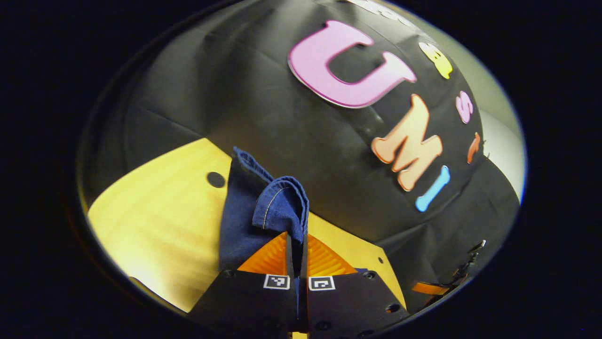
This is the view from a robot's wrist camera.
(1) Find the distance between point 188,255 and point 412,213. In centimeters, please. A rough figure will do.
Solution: ~82 centimeters
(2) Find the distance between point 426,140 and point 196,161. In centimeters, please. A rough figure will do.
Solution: ~82 centimeters
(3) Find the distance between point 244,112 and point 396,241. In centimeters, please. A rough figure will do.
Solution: ~94 centimeters
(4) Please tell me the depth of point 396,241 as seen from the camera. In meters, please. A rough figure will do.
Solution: ~0.60 meters
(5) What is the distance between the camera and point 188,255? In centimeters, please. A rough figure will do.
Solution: ~19 centimeters
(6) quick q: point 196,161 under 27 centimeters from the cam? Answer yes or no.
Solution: no
